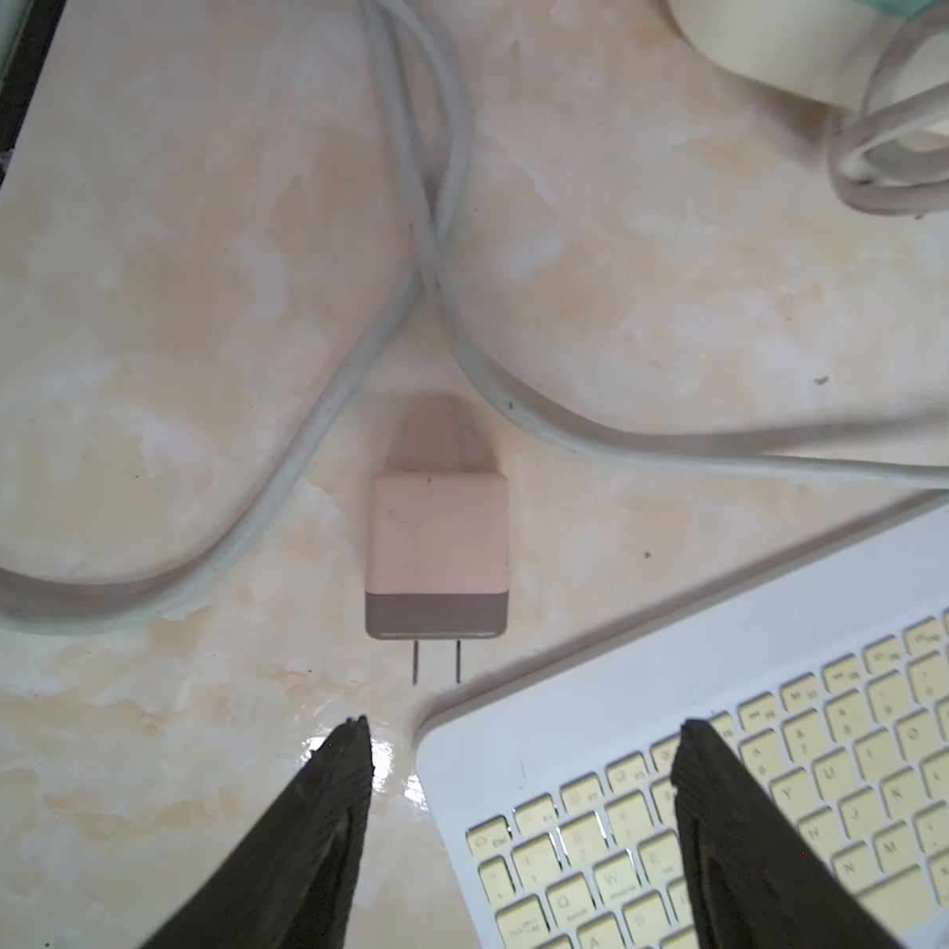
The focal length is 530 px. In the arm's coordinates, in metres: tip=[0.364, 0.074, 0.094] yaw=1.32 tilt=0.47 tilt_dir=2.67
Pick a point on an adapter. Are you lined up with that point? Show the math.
Adapter: pixel (436, 558)
Spot straight below the gripper: (494, 648)
Error right in the image ≈ -0.016 m
Error up in the image ≈ 0.025 m
Image right, in the arm's axes = (cos(yaw), sin(yaw)) = (cos(1.32), sin(1.32)) = (0.248, 0.969)
Image up, in the arm's axes = (-sin(yaw), cos(yaw)) = (-0.969, 0.248)
Move = error right × image right + error up × image up = -0.016 × (0.248, 0.969) + 0.025 × (-0.969, 0.248) = (-0.028, -0.009) m
Goal = tip + move = (0.364, 0.074) + (-0.028, -0.009) = (0.336, 0.065) m
Length of the move = √((-0.028)² + (-0.009)²) = 0.029 m
Lined up (within 0.02 m)? 0.029 ≥ 0.02, so no
